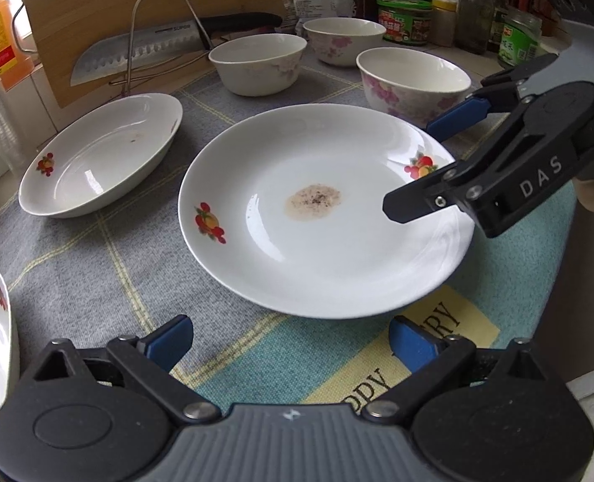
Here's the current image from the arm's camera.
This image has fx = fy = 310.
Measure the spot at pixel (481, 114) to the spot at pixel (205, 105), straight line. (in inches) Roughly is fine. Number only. 11
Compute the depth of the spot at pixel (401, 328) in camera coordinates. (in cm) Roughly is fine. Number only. 13
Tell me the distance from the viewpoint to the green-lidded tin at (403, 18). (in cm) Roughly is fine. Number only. 41
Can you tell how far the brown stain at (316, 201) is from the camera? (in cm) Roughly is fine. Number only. 21
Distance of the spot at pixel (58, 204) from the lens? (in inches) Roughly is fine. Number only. 9
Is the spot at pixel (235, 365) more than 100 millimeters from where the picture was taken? yep
